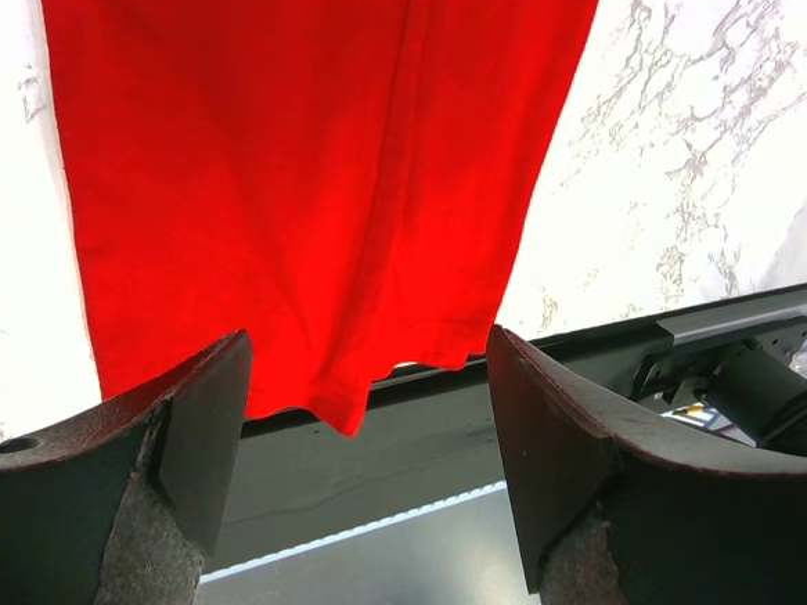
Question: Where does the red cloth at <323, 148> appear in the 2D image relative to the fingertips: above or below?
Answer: The red cloth at <323, 148> appears above the fingertips in the 2D image.

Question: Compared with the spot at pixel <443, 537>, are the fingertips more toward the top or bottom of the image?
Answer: The fingertips are nearer the top of the image than the spot at pixel <443, 537>.

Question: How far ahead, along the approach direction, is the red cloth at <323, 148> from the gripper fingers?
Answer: Estimated 10.0 centimetres.

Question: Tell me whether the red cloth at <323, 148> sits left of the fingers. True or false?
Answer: True.

